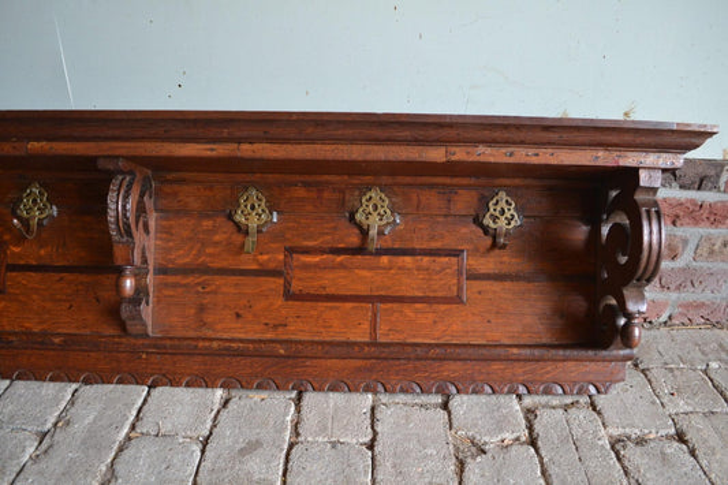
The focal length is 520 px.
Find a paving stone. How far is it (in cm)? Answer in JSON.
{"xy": [179, 411], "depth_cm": 78.4}
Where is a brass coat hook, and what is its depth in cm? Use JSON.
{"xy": [253, 216], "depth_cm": 83.5}
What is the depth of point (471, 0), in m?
0.91
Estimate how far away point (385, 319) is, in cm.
84.7
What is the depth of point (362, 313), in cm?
85.0
